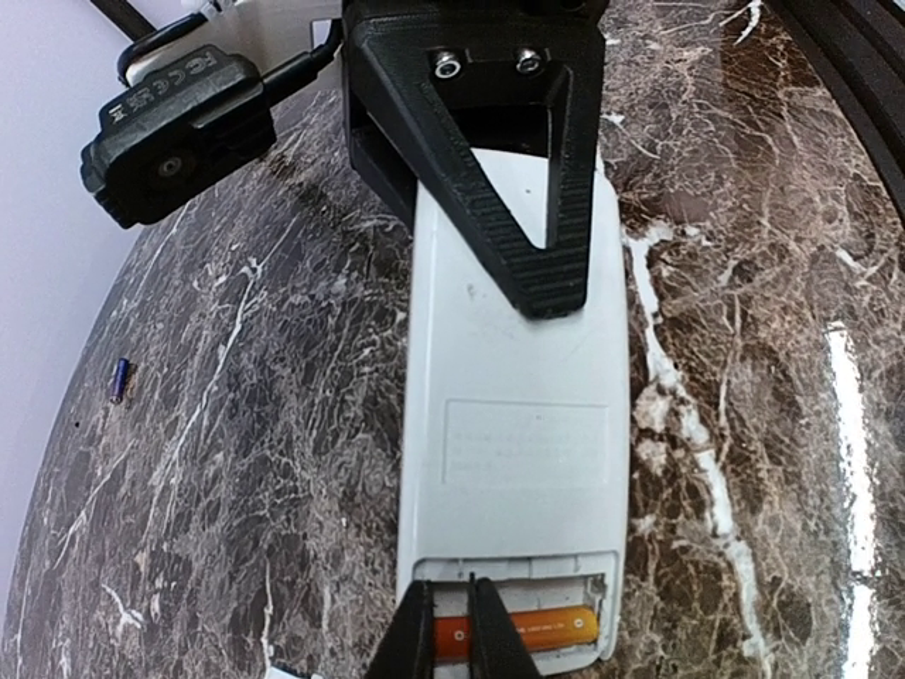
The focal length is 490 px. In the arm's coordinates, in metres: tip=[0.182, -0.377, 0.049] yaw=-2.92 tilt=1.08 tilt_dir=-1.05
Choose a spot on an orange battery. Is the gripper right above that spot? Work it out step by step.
Orange battery: at (557, 628)
Spot straight below the gripper: (525, 602)
Error right in the image: about 0.016 m
Error up in the image: about -0.008 m
Image right, in the arm's axes = (cos(yaw), sin(yaw)) = (cos(-2.92), sin(-2.92)) = (-0.976, -0.220)
Image up, in the arm's axes = (-sin(yaw), cos(yaw)) = (0.220, -0.976)
Move = error right * image right + error up * image up = 0.016 * (-0.976, -0.220) + (-0.008) * (0.220, -0.976) = (-0.017, 0.004) m
Target = tip + move = (0.182, -0.377) + (-0.017, 0.004) = (0.165, -0.373) m
Distance to move = sqrt((-0.017)^2 + 0.004^2) = 0.017 m
Lined up (within 0.02 m)? 0.017 < 0.02, so yes
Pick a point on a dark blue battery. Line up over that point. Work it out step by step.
Dark blue battery: at (120, 378)
Spot straight below the gripper: (525, 602)
Error right in the image: about -0.330 m
Error up in the image: about 0.161 m
Image right, in the arm's axes = (cos(yaw), sin(yaw)) = (cos(-2.92), sin(-2.92)) = (-0.976, -0.220)
Image up, in the arm's axes = (-sin(yaw), cos(yaw)) = (0.220, -0.976)
Move = error right * image right + error up * image up = -0.330 * (-0.976, -0.220) + 0.161 * (0.220, -0.976) = (0.358, -0.085) m
Target = tip + move = (0.182, -0.377) + (0.358, -0.085) = (0.540, -0.462) m
Distance to move = sqrt(0.358^2 + (-0.085)^2) = 0.368 m
Lined up already (within 0.02 m)? 0.368 >= 0.02, so no
